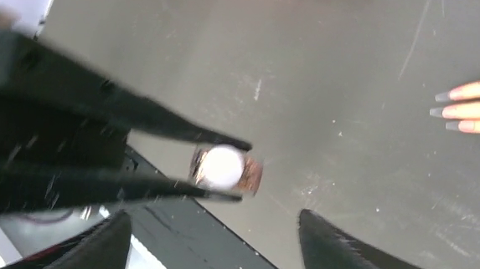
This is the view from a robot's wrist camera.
### If this scene were split into depth-ordered layers for compositing, would the layer for the cap near 224,166 sit below the layer for the nails near 440,111?
no

### To give the nails near 440,111 more sideways clearance from the cap near 224,166, which way should the nails near 440,111 be slid in the image, right or left?
right

### If the arm reached for the image centre instead of the nails near 440,111, which way would it be off from the nails near 440,111, left or right?
left

